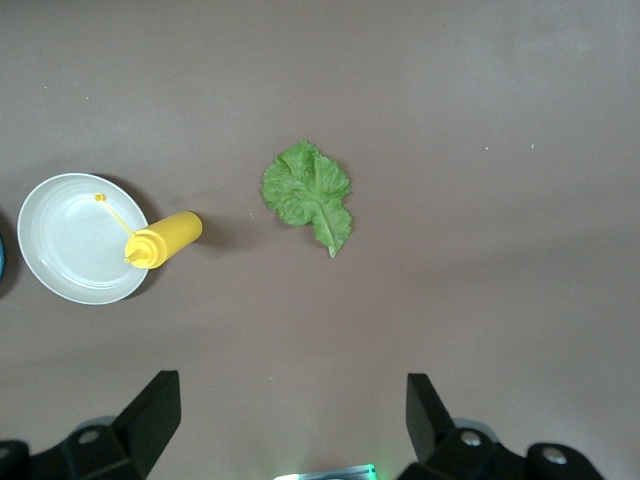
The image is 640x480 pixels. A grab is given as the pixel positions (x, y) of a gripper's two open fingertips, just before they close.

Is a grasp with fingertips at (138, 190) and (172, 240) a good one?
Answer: No

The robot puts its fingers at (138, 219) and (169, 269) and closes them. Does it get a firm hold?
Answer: Yes

